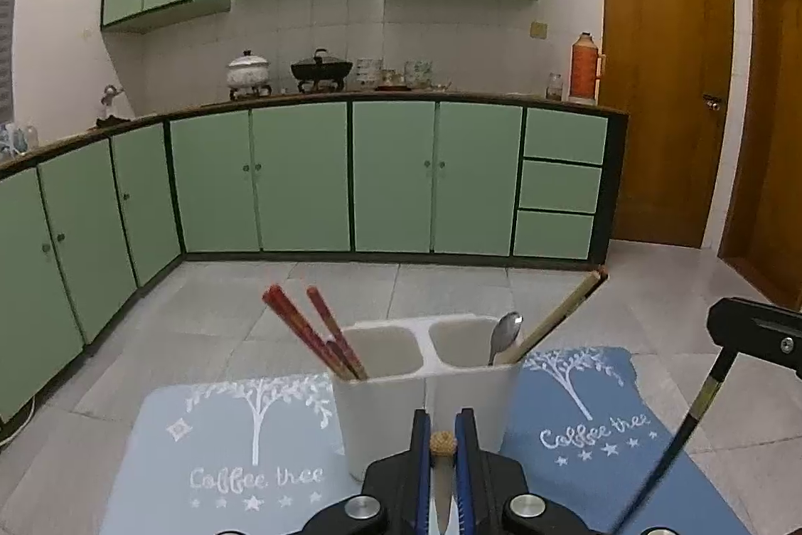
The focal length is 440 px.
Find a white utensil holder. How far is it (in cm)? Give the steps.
Location: (427, 363)
Endpoints: (336, 405), (519, 370)
Span in pixels = √((519 − 336)² + (405 − 370)²) = 186 px
Real span ≈ 14.0 cm
Depth = focal length × real span ÷ span in pixels = 440 × 14.0 ÷ 186 = 33.1 cm
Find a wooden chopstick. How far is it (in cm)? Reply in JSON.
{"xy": [593, 279], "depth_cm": 26.9}
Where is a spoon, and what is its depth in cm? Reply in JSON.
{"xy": [506, 330], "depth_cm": 36.2}
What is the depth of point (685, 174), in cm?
229.1
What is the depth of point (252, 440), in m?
0.39
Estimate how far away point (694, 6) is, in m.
1.75
